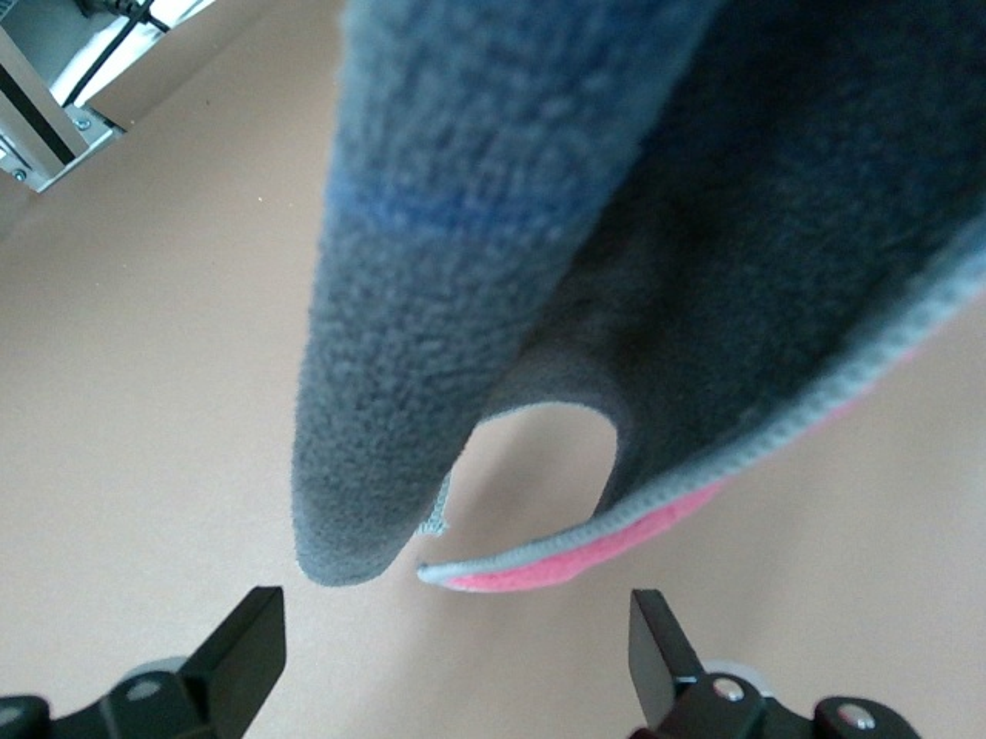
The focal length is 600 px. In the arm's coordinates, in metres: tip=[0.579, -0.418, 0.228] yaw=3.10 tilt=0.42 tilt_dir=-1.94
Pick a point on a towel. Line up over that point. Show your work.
Towel: at (683, 219)
Going straight down, the gripper lands at: (433, 582)
Error right in the image ~ 0.040 m
Error up in the image ~ 0.076 m
Image right, in the arm's axes = (cos(yaw), sin(yaw)) = (cos(3.10), sin(3.10)) = (-0.999, 0.042)
Image up, in the arm's axes = (-sin(yaw), cos(yaw)) = (-0.042, -0.999)
Move = error right * image right + error up * image up = 0.040 * (-0.999, 0.042) + 0.076 * (-0.042, -0.999) = (-0.043, -0.074) m
New position = tip + move = (0.579, -0.418) + (-0.043, -0.074) = (0.536, -0.492) m
Length of the move = sqrt((-0.043)**2 + (-0.074)**2) = 0.086 m
Lined up before the move (within 0.02 m)? 0.086 >= 0.02, so no
